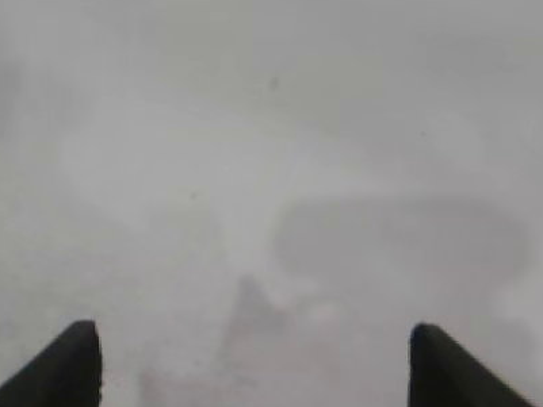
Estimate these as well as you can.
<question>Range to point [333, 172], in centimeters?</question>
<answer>23.7 cm</answer>
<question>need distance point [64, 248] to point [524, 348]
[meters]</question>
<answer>0.159 m</answer>
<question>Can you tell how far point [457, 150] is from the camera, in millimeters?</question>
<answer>231 mm</answer>
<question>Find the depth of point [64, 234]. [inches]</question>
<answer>9.9 in</answer>
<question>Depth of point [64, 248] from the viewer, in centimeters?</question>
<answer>25.0 cm</answer>
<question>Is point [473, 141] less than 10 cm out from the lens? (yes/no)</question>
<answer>no</answer>
